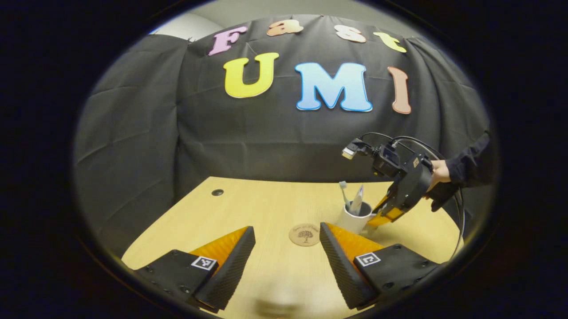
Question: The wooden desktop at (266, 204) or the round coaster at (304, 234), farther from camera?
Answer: the wooden desktop

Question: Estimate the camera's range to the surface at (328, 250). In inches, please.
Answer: approx. 4.1 inches

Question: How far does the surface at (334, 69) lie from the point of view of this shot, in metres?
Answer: approx. 0.592 metres

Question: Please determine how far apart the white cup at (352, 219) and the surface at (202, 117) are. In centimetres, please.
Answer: approx. 96.9 centimetres

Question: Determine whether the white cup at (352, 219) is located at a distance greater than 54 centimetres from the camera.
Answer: no

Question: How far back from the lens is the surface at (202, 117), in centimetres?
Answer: approx. 75.5 centimetres

